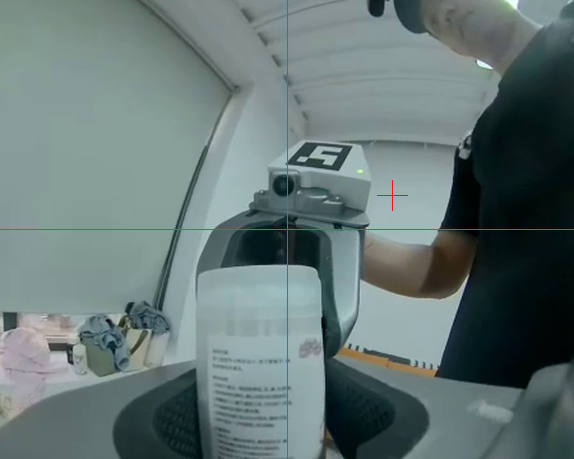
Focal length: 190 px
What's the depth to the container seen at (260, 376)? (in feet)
0.2 ft.
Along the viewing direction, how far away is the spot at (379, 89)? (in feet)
5.2 ft.
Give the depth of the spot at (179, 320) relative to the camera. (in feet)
3.4 ft.
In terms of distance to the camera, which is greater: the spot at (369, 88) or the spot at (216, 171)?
The spot at (369, 88).
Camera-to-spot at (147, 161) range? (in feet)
3.5 ft.
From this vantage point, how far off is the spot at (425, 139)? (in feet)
5.7 ft.
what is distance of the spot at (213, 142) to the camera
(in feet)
4.8 ft.
